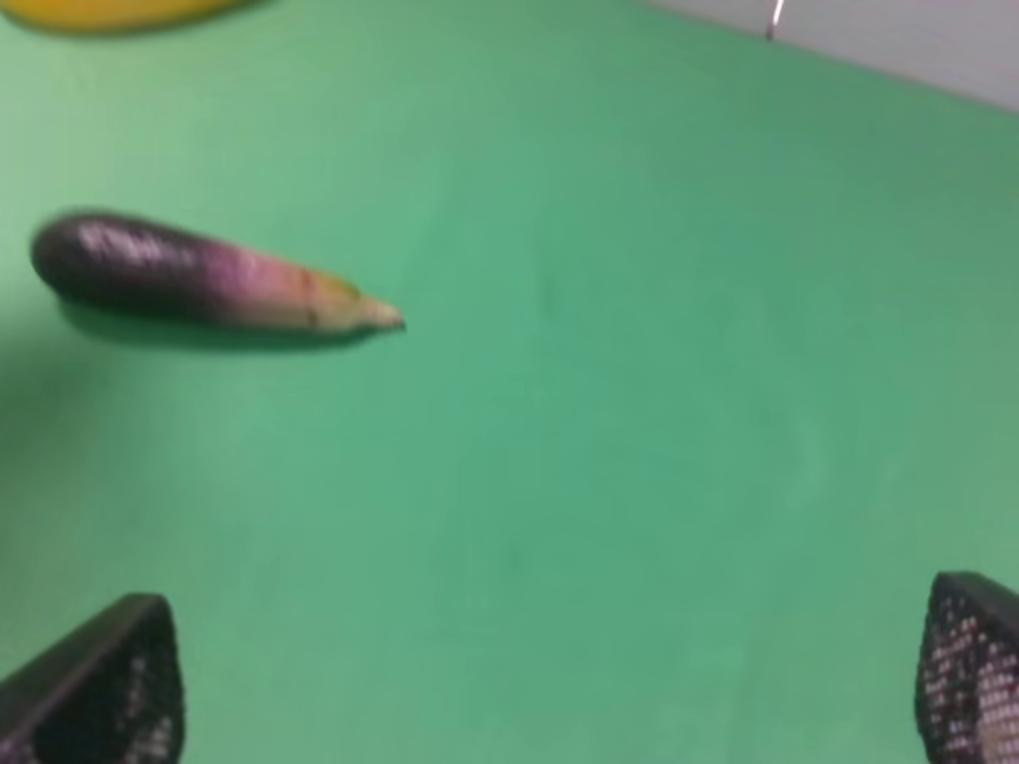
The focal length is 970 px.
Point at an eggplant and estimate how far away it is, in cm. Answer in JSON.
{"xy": [107, 261], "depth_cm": 44.8}
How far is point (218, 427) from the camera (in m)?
0.442
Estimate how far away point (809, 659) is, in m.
0.390
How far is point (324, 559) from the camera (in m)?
0.406
